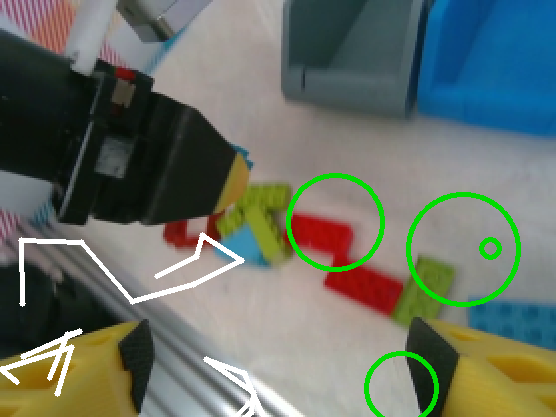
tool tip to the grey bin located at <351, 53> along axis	43 centimeters.
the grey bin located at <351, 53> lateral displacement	Right 10 centimeters.
